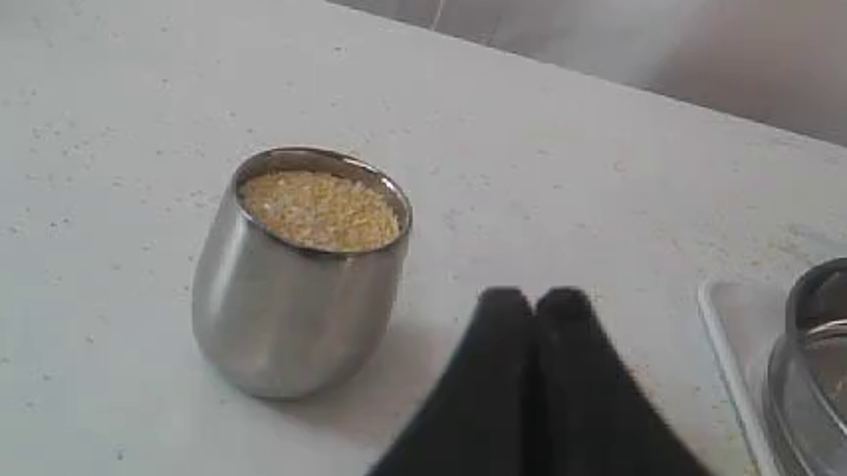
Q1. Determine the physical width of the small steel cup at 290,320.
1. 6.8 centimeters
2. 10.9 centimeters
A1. 1

